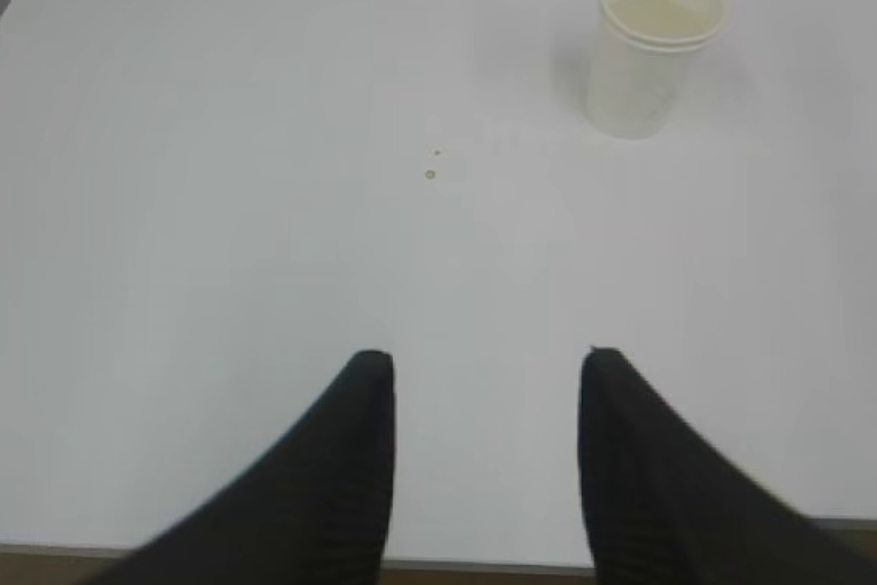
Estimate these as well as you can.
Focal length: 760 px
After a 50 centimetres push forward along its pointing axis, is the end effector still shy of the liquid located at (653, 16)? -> No.
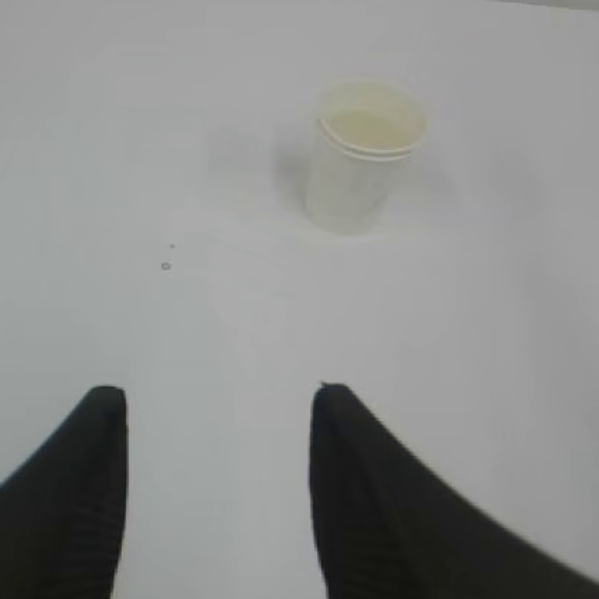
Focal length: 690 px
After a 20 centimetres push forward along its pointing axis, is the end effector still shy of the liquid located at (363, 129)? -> Yes.
